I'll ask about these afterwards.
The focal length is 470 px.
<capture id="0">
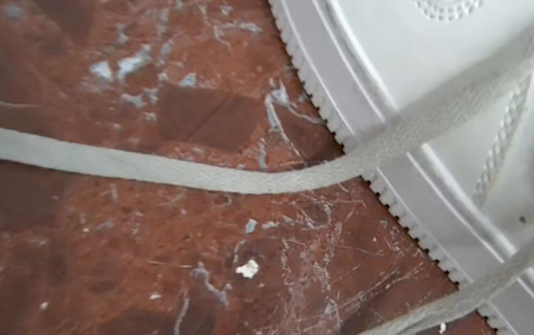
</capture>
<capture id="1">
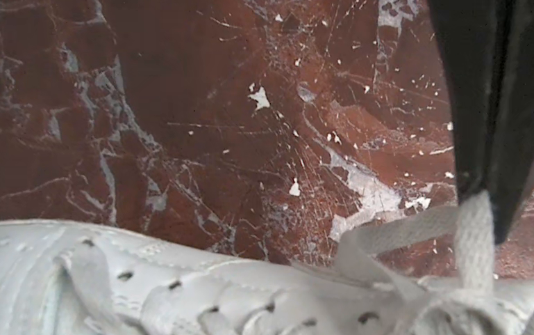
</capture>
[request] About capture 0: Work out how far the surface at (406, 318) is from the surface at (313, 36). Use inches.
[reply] 3.5 inches
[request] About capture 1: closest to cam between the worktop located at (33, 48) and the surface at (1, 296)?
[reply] the surface at (1, 296)
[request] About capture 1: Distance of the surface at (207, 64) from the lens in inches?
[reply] 10.0 inches
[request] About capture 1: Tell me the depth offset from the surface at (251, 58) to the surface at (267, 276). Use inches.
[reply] -5.5 inches
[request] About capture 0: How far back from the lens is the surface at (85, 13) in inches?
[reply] 6.6 inches
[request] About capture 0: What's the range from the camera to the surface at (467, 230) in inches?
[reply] 5.0 inches
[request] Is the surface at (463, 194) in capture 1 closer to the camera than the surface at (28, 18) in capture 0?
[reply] yes
